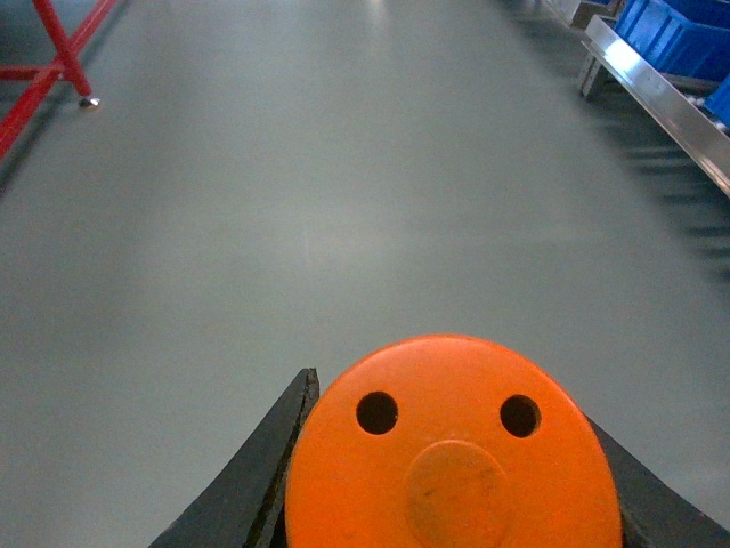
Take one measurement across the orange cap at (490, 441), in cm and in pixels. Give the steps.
True size ~ 4.4 cm
Edges: (299, 441), (597, 441)
Size in the image = 597 - 299 = 298 px
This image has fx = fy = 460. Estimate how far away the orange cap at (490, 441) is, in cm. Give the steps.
Distance = focal length * true size / size in the image = 460 * 4.4 / 298 = 6.8 cm
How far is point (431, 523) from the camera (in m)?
0.06
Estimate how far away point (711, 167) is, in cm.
130.0
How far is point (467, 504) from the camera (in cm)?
6.0
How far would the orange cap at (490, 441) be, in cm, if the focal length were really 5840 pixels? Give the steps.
Distance = focal length * true size / size in the image = 5840 * 4.4 / 298 = 86.2 cm
